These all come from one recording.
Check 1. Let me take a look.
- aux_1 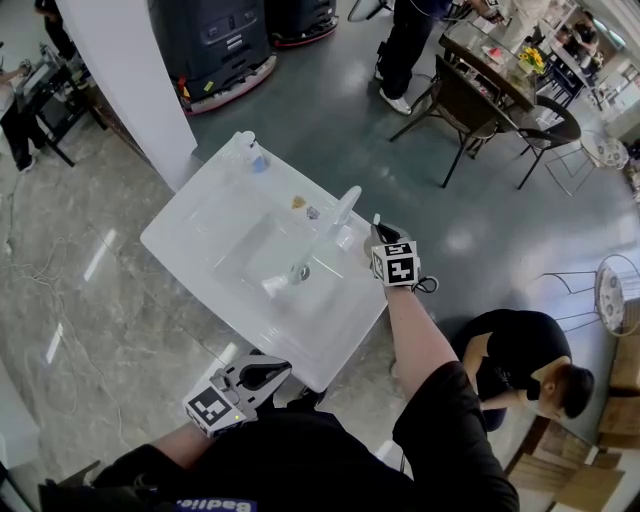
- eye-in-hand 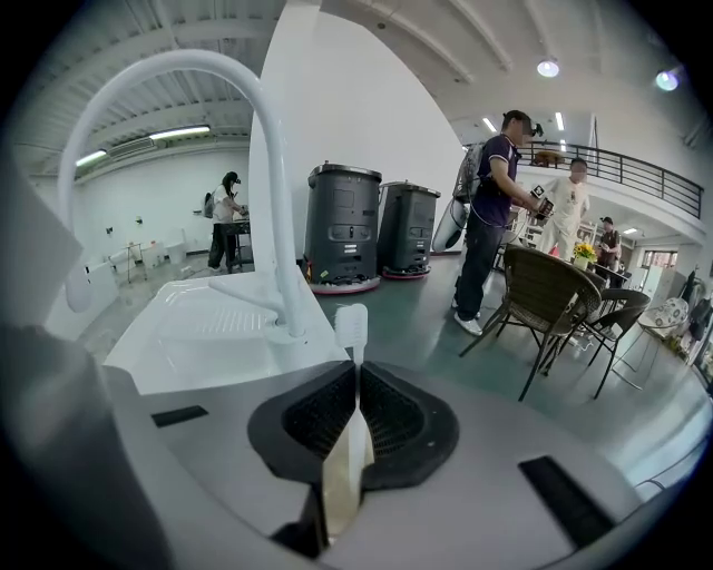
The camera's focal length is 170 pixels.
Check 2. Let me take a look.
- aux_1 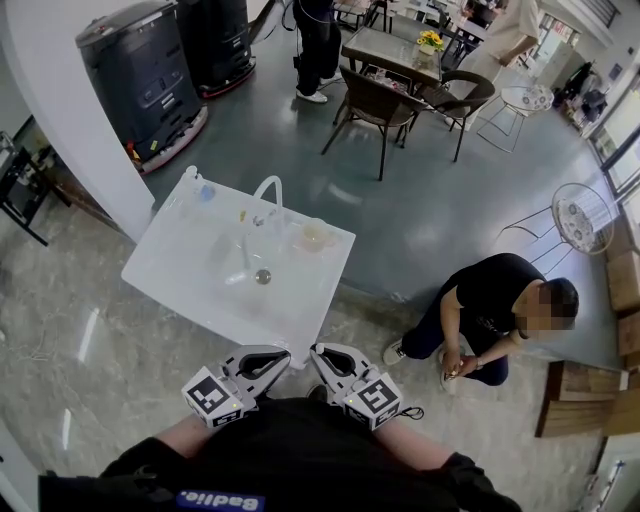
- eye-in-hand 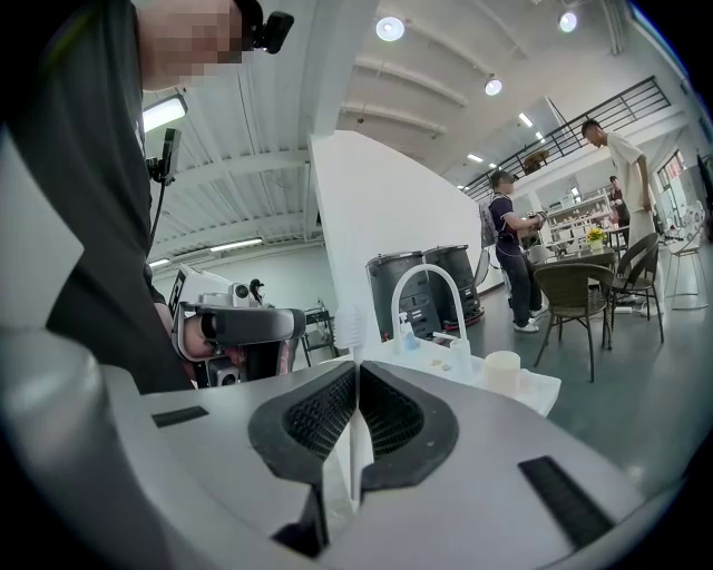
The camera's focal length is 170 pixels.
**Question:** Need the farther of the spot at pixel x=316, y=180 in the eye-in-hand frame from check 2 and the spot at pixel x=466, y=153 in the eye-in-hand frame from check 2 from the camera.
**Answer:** The spot at pixel x=466, y=153 in the eye-in-hand frame from check 2.

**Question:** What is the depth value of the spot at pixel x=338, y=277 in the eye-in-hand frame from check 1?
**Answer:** Estimated at 1.412 meters.

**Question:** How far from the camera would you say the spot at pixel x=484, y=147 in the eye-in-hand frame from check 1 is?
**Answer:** It's about 0.721 meters away.

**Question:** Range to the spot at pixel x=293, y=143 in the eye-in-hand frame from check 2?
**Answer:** Around 1.581 meters.

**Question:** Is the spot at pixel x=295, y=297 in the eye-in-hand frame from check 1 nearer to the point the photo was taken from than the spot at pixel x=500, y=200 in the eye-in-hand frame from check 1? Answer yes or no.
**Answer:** yes

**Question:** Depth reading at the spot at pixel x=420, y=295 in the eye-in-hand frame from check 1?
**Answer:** Its depth is about 1.553 meters.

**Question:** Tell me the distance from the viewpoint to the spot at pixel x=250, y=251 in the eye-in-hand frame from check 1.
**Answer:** 2.387 meters from the camera.

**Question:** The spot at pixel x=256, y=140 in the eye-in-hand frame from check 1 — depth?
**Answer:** About 0.669 meters from the camera.

